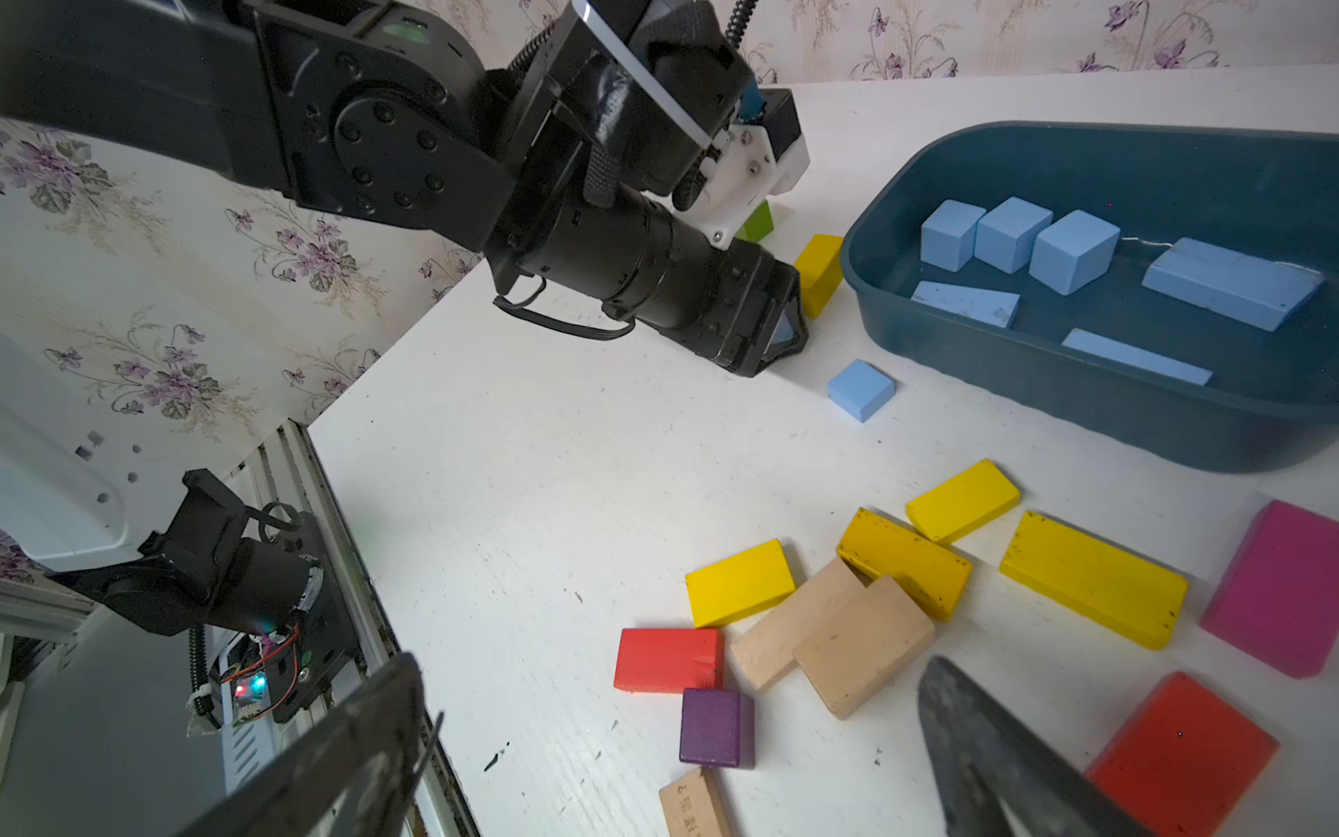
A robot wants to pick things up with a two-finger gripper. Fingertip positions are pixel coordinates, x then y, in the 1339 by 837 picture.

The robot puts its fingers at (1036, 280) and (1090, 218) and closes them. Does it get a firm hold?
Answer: Yes

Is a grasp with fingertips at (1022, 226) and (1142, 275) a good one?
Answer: No

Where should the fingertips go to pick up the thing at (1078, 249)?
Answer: [[1024, 284], [1123, 218]]

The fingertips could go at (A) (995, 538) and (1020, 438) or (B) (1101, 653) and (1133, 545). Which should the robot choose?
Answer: B

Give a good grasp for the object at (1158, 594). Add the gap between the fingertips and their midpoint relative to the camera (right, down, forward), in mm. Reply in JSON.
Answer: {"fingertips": [[1061, 632], [1103, 531]], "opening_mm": 53, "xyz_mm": [193, 73, 221]}

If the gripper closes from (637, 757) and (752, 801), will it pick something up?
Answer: No

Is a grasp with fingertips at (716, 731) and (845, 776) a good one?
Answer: No

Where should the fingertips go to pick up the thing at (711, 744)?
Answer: [[707, 815], [727, 657]]

